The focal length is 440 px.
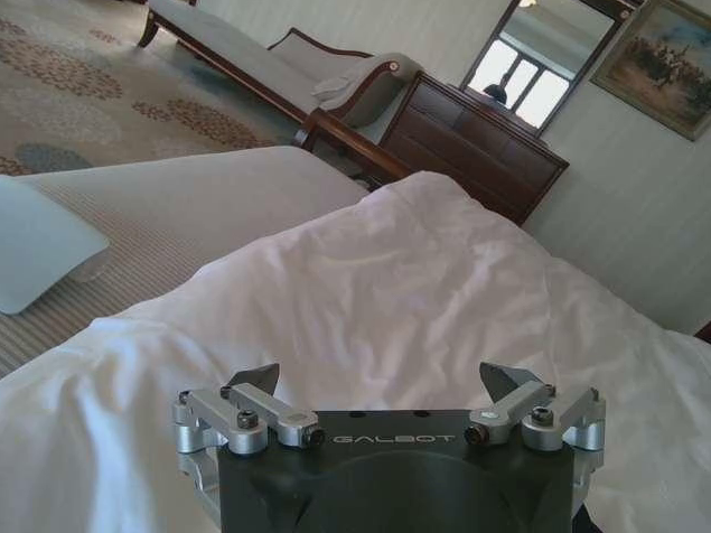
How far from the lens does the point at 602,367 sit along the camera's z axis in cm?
86.9

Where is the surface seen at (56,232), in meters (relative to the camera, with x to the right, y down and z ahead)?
(-0.394, -0.045, 0.578)

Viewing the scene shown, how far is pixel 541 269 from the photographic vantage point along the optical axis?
121.9cm

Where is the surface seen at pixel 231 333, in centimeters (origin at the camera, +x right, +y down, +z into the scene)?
(-11.0, 5.9, 39.1)

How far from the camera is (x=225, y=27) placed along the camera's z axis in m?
3.36

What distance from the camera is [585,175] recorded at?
3.13m

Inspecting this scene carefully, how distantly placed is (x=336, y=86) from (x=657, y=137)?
2.16 meters

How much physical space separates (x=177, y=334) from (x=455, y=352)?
0.41 m

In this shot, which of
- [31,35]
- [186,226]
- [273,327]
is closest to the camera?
[273,327]

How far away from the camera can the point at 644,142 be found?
2956 millimetres

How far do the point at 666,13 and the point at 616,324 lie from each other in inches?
103.20

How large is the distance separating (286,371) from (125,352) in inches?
5.59

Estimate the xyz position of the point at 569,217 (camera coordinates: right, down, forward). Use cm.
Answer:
(157.3, -35.8, 324.2)

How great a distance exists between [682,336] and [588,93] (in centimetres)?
210.7

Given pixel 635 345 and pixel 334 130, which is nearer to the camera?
pixel 635 345

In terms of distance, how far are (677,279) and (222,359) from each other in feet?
12.01

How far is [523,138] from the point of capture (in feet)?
9.12

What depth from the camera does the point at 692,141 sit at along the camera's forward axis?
287.0cm

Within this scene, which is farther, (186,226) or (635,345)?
(635,345)

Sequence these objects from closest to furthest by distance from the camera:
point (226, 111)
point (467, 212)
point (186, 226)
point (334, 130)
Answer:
point (186, 226) → point (467, 212) → point (334, 130) → point (226, 111)

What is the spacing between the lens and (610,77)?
2.91 m

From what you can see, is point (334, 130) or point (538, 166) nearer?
point (334, 130)

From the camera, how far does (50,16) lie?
2.70 meters
